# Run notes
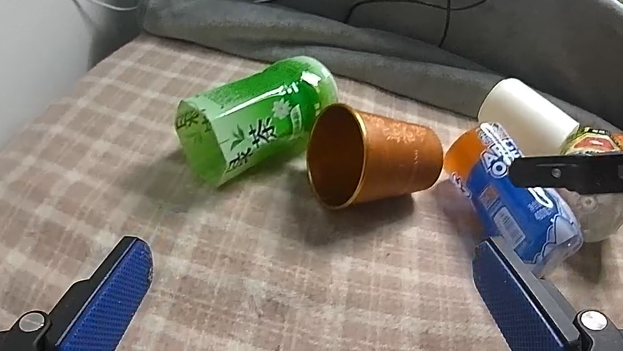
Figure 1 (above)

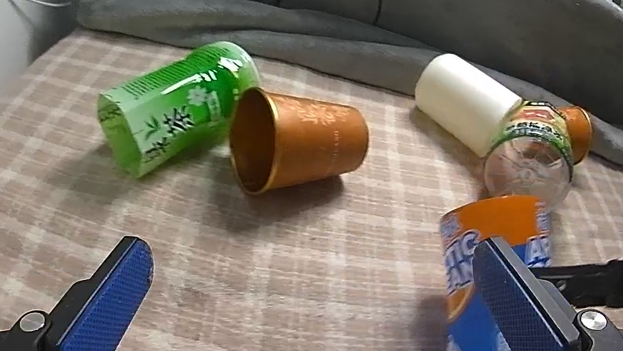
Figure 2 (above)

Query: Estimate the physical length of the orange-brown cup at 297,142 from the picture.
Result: around 0.10m
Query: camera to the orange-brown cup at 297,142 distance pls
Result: around 0.23m
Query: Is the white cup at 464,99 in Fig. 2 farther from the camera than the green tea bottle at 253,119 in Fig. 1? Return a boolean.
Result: true
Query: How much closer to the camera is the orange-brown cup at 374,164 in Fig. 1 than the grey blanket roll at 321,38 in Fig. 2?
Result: 0.17m
